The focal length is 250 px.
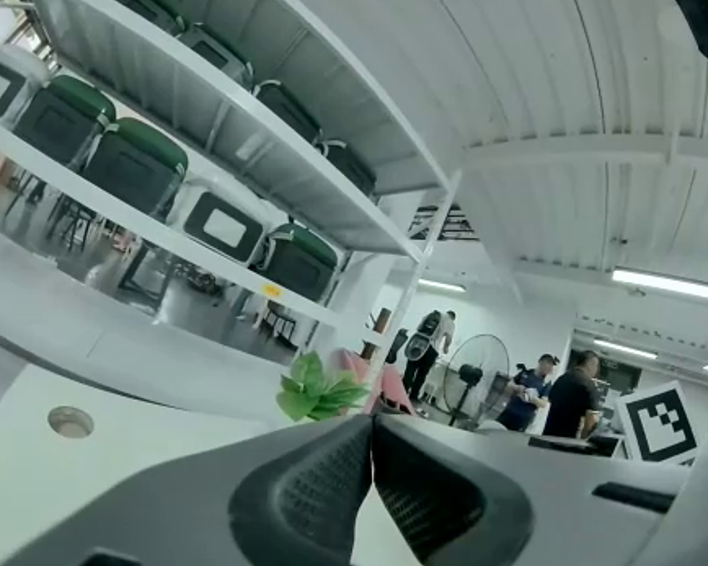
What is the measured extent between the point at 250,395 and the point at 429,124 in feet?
7.60

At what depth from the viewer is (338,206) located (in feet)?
3.41

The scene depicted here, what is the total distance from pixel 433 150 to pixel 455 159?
0.30 meters

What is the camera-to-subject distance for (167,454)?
0.24 m

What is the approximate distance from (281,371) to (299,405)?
3.857 ft

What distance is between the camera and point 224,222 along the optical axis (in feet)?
2.45

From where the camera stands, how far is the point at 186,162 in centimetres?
66.5

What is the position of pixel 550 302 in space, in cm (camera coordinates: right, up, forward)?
(348.8, -32.7, 364.4)

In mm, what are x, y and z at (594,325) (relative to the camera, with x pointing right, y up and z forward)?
(4620, -787, 3511)

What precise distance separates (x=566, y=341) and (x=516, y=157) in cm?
340.8

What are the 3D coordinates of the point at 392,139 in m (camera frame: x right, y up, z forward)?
(0.176, 0.693, 1.089)

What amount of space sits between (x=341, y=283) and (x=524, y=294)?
405.5cm

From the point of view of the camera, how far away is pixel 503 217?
2.72 m

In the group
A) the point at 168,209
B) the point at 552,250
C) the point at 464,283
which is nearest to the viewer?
the point at 168,209

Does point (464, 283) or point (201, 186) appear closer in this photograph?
point (201, 186)

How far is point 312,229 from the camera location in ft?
4.68

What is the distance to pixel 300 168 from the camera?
85.5 cm

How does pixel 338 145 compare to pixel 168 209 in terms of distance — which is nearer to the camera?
pixel 168 209

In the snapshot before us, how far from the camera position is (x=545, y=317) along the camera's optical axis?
3.62 meters

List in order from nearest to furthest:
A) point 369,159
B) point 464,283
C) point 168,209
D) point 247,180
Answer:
point 168,209
point 247,180
point 369,159
point 464,283

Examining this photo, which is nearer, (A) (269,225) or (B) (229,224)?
(B) (229,224)

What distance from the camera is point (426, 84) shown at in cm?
166.1

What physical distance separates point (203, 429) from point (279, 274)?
604 millimetres
